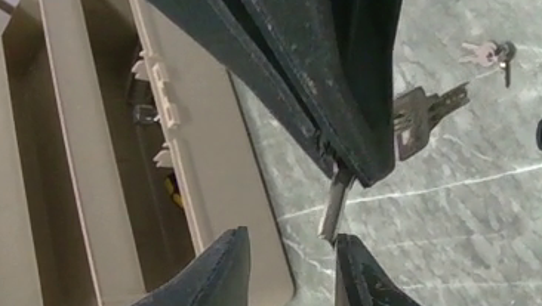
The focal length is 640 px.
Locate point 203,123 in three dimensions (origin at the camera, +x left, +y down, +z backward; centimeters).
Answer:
(6.3, -2.8, -61.9)

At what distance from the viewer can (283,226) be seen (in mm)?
622

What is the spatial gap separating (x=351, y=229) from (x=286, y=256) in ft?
0.286

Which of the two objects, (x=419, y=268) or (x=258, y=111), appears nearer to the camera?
(x=419, y=268)

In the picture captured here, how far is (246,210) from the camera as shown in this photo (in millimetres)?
601

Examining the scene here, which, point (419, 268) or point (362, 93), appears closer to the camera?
point (362, 93)

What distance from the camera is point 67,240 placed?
588 mm

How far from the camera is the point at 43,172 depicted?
0.616 meters

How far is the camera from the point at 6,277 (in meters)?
0.524

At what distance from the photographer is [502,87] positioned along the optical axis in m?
0.450

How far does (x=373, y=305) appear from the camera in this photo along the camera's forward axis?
0.096 m

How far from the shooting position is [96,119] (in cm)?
62.1

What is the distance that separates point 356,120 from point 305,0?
0.033 meters

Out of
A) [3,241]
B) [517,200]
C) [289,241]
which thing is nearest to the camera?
[517,200]

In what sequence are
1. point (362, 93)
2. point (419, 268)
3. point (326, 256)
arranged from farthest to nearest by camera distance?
point (326, 256), point (419, 268), point (362, 93)

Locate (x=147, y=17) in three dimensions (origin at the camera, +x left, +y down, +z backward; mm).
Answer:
(120, -133, -643)

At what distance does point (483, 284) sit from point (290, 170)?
0.226 m

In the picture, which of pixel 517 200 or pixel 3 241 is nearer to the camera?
pixel 517 200

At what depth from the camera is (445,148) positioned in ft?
1.593

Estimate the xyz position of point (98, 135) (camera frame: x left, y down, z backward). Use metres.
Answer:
(0.160, -0.016, -0.613)

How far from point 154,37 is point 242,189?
0.561 ft

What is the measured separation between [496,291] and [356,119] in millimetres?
360

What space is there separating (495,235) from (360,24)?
0.355 meters
